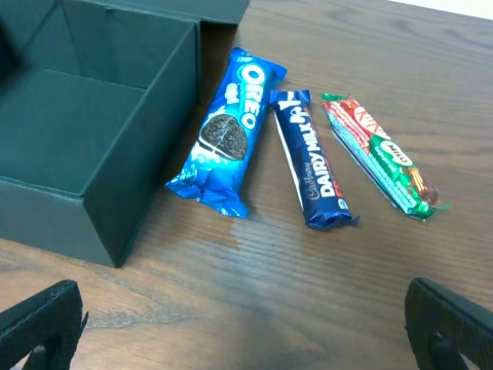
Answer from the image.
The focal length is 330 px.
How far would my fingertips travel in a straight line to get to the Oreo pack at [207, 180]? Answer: About 5.2 in
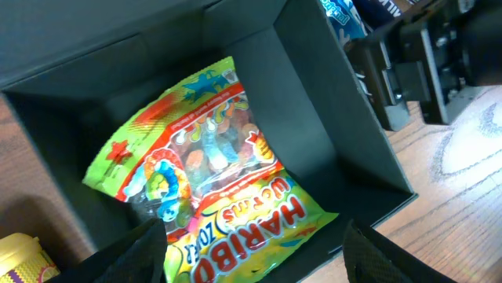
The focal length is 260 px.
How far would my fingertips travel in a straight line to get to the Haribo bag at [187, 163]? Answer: About 4.6 in
